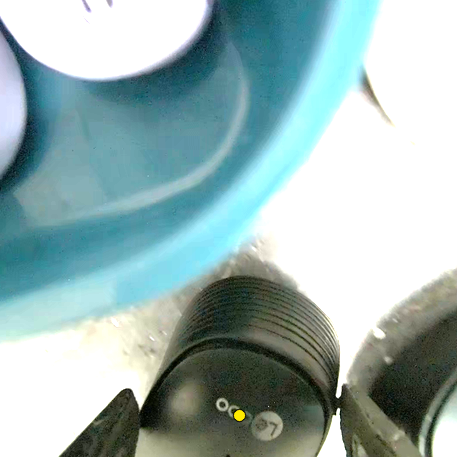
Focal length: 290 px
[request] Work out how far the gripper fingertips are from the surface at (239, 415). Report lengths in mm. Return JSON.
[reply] {"answer_mm": 10}
